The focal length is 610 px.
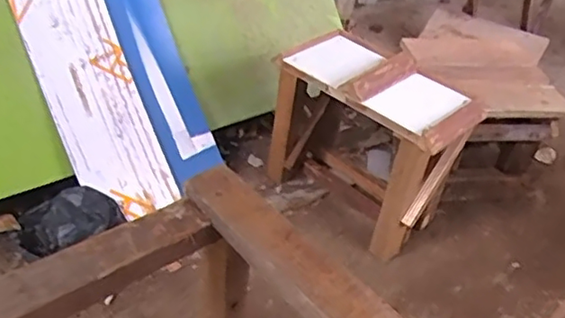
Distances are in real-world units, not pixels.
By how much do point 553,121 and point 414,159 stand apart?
1.228 ft

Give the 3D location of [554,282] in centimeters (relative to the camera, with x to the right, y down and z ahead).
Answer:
(52.3, 23.7, 118.0)

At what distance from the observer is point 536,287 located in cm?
115.7

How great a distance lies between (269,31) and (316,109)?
29.6cm

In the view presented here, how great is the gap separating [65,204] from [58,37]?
327 mm

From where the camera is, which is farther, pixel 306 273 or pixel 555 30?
pixel 555 30

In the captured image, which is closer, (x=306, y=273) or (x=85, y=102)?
(x=306, y=273)

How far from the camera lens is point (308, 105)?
1268 mm

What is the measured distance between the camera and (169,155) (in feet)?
4.122

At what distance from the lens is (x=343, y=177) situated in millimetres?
1375

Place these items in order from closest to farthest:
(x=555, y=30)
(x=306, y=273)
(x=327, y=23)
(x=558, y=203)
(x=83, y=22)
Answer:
1. (x=306, y=273)
2. (x=83, y=22)
3. (x=558, y=203)
4. (x=327, y=23)
5. (x=555, y=30)

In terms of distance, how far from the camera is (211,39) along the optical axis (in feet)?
4.642

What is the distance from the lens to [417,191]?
3.615ft

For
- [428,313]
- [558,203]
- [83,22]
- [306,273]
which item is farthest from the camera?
[558,203]

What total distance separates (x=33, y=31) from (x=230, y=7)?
1.533ft

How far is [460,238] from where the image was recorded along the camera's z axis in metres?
1.251

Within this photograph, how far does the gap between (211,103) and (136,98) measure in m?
0.189

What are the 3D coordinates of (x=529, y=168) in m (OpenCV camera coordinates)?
(0.550, 0.020, 1.362)

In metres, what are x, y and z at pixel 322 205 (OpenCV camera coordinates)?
(0.085, 0.099, 1.300)

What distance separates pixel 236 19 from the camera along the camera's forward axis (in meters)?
1.438

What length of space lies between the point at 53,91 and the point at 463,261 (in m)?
0.859

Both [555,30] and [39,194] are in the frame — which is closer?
[39,194]

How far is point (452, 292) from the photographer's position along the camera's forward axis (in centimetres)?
113.7
